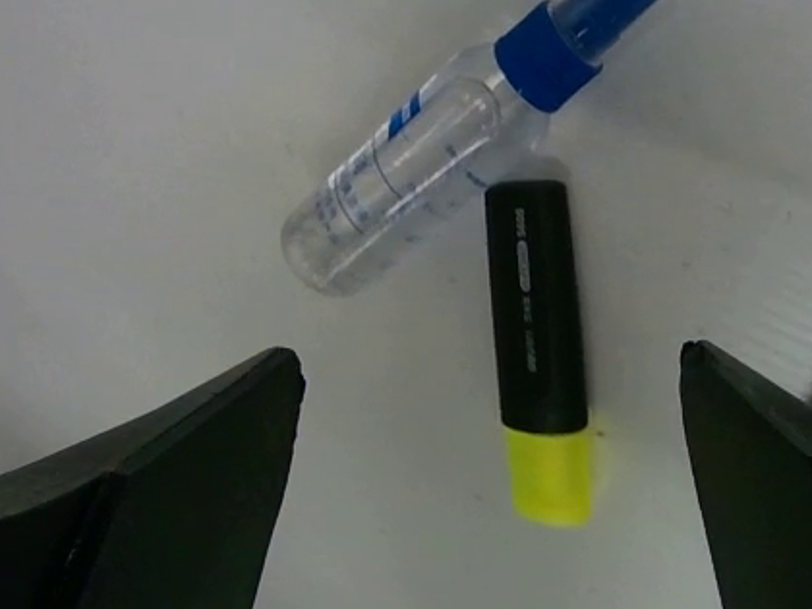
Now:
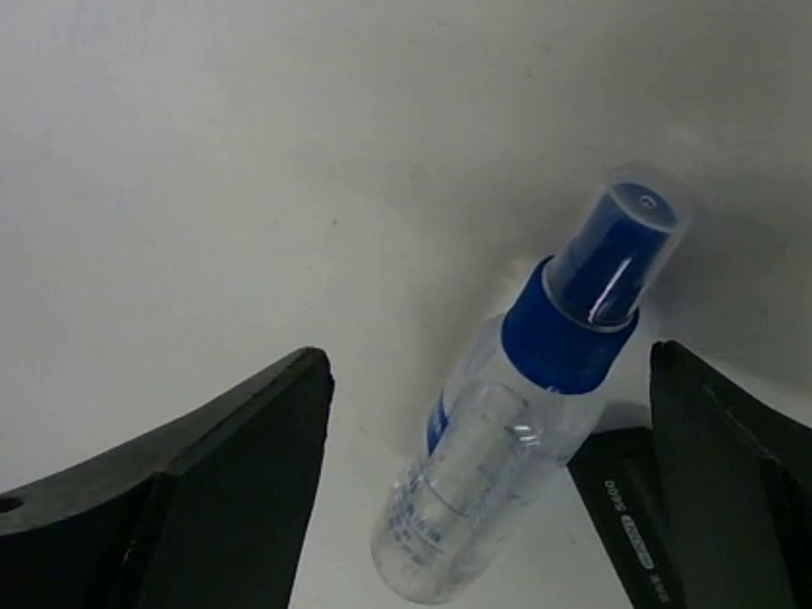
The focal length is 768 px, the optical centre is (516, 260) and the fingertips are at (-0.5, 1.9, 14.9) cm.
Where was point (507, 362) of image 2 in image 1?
[494, 64]
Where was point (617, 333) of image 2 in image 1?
[587, 67]
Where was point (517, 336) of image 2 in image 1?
[508, 46]
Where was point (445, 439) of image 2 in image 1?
[411, 126]
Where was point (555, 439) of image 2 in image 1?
[503, 146]
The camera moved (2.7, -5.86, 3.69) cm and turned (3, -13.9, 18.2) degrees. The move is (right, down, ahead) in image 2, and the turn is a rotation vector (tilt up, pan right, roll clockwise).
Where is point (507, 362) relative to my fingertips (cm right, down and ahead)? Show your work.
Same point in image 1: (494, 64)
Lens distortion: small
Without the rotation = (494, 64) rotated by (-3, 13.9, -18.2) degrees = (624, 91)
Disparity in y = 91 - 362 = -271 px
Pixels from centre = 91 - 260 = -169 px
Depth = (focal length · move down - pixels from centre · move ahead) / disparity = (768 · (-5.86) - (-169) · 3.69) / (-271) = (-4500.48 - (-623.61)) / (-271) = -3876.87 / (-271) = 14.3 cm
Right of the camera = (x - centre x) · depth / focal length = (507 - 516) · 14.3 / 768 = -0.2 cm
Down from the camera = (y - centre y) · depth / focal length = (362 - 260) · 14.3 / 768 = 1.9 cm
Offset = (right, down, depth) - fingertips = (-0.2, 1.9, 14.3) - (-0.5, 1.9, 14.9) = (0.3, 0.0, -0.6) cm
Between the fingers? yes
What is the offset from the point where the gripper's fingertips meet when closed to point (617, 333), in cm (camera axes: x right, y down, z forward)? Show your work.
Same point in image 1: (587, 67)
Lens distortion: small
Without the rotation = (587, 67) rotated by (-3, 13.9, -18.2) degrees = (716, 59)
Disparity in y = 59 - 333 = -274 px
Pixels from centre = 59 - 260 = -201 px
Depth = (focal length · move down - pixels from centre · move ahead) / disparity = (768 · (-5.86) - (-201) · 3.69) / (-274) = (-4500.48 - (-741.69)) / (-274) = -3758.79 / (-274) = 13.7 cm
Right of the camera = (x - centre x) · depth / focal length = (617 - 516) · 13.7 / 768 = 1.8 cm
Down from the camera = (y - centre y) · depth / focal length = (333 - 260) · 13.7 / 768 = 1.3 cm
Offset = (right, down, depth) - fingertips = (1.8, 1.3, 13.7) - (-0.5, 1.9, 14.9) = (2.3, -0.6, -1.2) cm
Between the fingers? maybe
